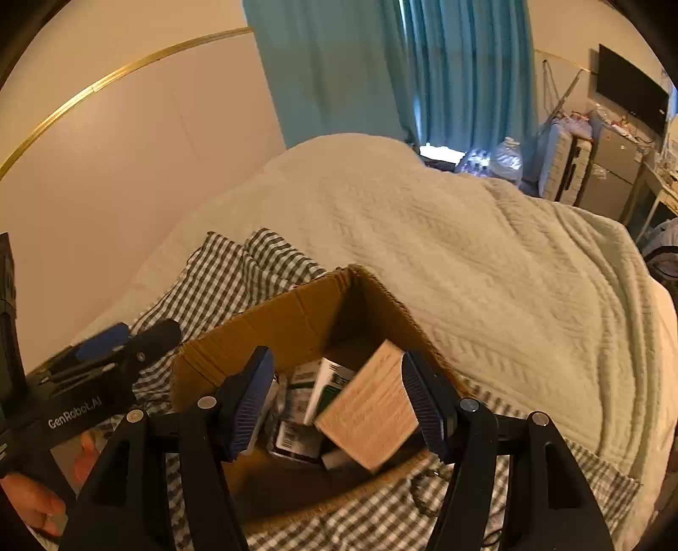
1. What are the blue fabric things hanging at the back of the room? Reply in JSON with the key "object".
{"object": "curtains"}
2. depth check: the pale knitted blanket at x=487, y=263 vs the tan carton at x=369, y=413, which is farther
I'd go with the pale knitted blanket.
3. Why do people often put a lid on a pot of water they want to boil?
A lid traps the heat, so the water boils sooner.
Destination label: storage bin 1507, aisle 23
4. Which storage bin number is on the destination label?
The label gives storage bin 1507.
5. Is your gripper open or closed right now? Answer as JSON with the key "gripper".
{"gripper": "open"}
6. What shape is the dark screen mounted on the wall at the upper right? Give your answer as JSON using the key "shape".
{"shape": "rectangular"}
